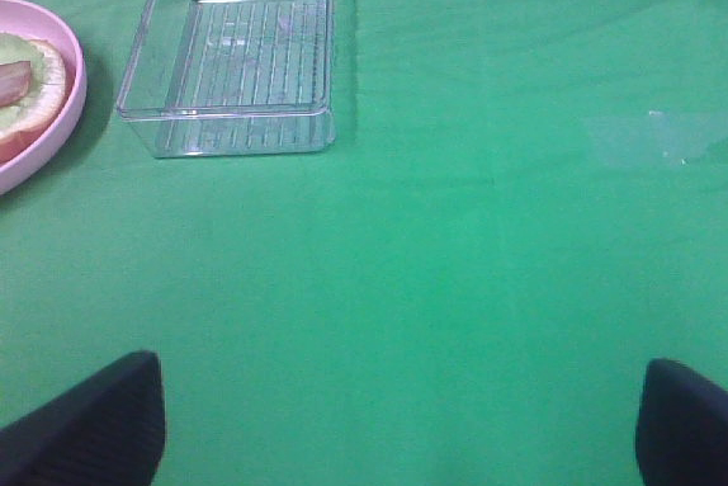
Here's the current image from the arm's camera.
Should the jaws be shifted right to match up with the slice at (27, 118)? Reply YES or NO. NO.
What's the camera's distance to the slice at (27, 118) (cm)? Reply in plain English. Relative to the camera, the slice at (27, 118) sits at a depth of 42.3 cm.
